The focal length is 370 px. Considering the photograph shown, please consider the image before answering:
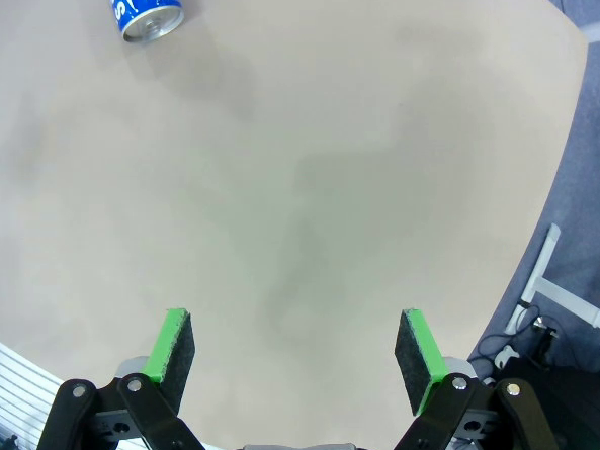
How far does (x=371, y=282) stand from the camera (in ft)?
1.139

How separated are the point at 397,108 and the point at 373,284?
16.7 cm

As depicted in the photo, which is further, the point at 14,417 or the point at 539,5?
the point at 14,417

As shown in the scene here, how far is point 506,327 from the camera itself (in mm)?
1424

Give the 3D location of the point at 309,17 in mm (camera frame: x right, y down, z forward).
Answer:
(8, -181, 286)

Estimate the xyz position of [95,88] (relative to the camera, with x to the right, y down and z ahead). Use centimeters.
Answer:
(-18.6, -12.5, 28.2)

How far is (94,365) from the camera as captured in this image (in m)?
0.328

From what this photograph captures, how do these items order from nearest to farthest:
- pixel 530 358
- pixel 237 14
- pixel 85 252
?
1. pixel 237 14
2. pixel 85 252
3. pixel 530 358

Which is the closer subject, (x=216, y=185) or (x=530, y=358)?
(x=216, y=185)

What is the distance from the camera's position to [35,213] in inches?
11.64

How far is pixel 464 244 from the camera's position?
350mm

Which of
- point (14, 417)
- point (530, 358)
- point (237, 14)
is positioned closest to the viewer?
point (237, 14)

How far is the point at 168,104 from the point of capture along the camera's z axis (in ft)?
0.952

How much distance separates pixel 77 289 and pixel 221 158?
0.194 meters

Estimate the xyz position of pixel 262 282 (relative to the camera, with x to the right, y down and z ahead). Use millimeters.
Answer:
(-34, 53, 332)

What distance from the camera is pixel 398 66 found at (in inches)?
11.84

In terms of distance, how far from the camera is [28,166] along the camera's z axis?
0.944ft

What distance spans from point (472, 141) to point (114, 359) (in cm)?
42.2

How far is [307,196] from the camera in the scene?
1.048 ft

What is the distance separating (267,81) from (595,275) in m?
1.955

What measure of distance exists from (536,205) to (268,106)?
306 millimetres

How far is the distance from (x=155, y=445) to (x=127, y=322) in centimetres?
29.3
